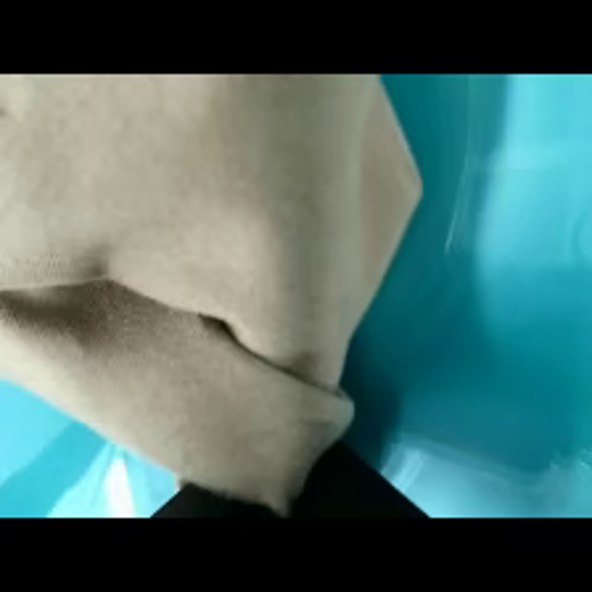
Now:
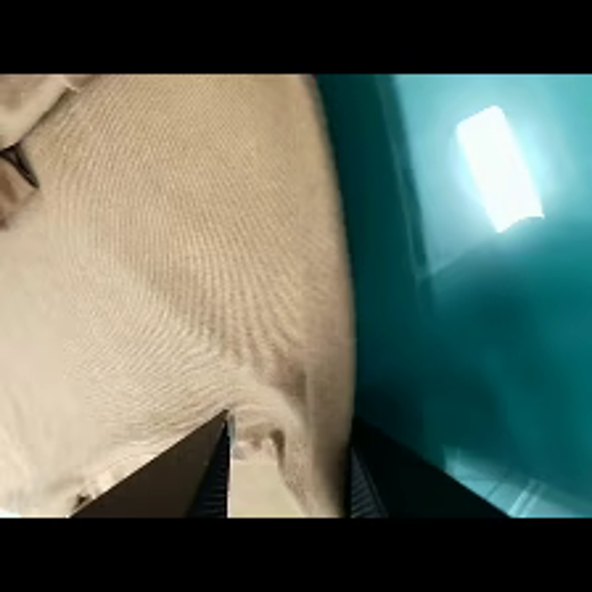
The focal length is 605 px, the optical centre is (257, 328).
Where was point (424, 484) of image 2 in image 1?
on the gripper
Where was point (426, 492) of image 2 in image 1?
on the gripper
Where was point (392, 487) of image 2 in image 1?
on the gripper
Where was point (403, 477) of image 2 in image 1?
on the gripper
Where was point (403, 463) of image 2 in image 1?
on the gripper
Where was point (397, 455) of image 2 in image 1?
on the gripper
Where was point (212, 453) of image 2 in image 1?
on the gripper
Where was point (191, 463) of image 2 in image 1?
on the gripper
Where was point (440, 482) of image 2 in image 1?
on the gripper
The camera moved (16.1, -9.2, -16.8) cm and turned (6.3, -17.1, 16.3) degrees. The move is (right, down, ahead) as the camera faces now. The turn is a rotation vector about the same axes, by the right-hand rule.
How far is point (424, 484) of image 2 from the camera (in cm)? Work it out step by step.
Same point in image 1: it moves with the camera, so can't triangulate
Depth by eye ≈ 13.9 cm
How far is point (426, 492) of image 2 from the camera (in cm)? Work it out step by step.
Same point in image 1: it moves with the camera, so can't triangulate
Depth by eye ≈ 13.5 cm
